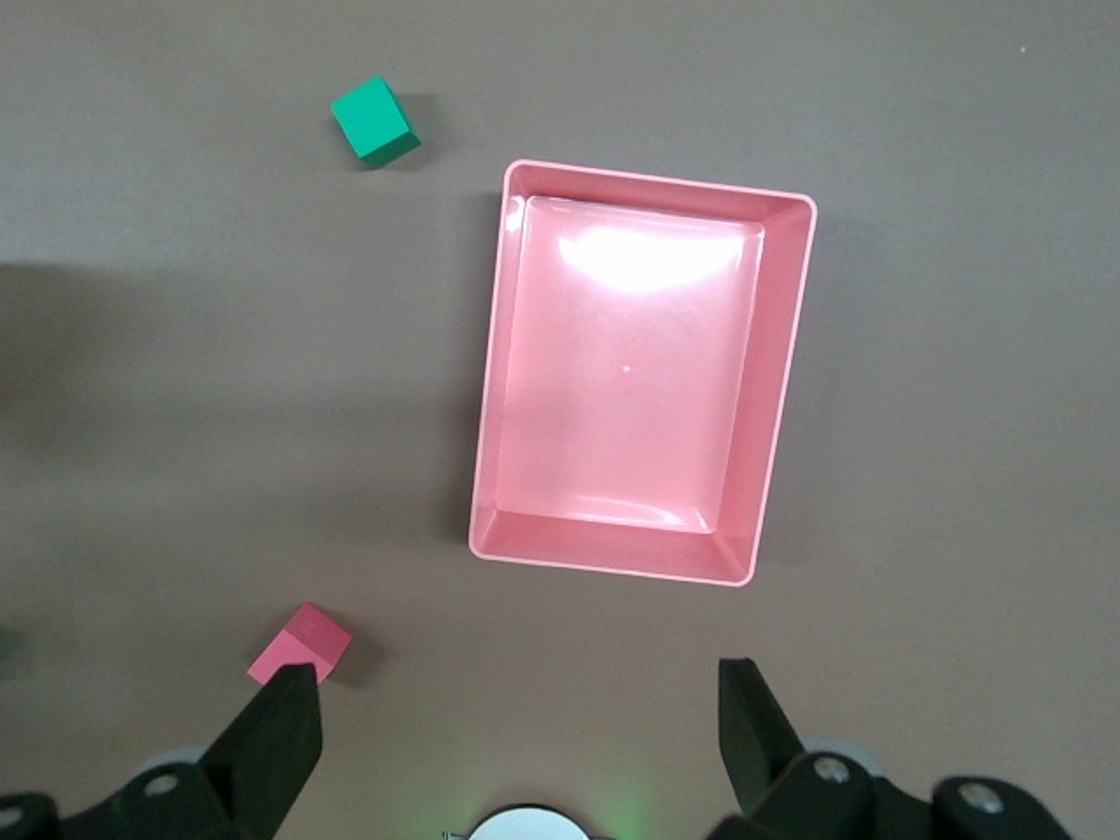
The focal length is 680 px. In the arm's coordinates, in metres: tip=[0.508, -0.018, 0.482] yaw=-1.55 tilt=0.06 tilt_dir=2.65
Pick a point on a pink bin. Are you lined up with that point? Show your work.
Pink bin: pixel (781, 378)
Spot straight below the gripper: (563, 398)
Error right in the image ≈ 0.178 m
Error up in the image ≈ 0.026 m
Image right, in the arm's axes = (cos(yaw), sin(yaw)) = (cos(-1.55), sin(-1.55)) = (0.021, -1.000)
Image up, in the arm's axes = (-sin(yaw), cos(yaw)) = (1.000, 0.021)
Move = error right × image right + error up × image up = 0.178 × (0.021, -1.000) + 0.026 × (1.000, 0.021) = (0.030, -0.177) m
New position = tip + move = (0.508, -0.018) + (0.030, -0.177) = (0.538, -0.195) m
Distance to move = √(0.030² + (-0.177)²) = 0.180 m
Lined up (within 0.02 m)? 0.180 ≥ 0.02, so no
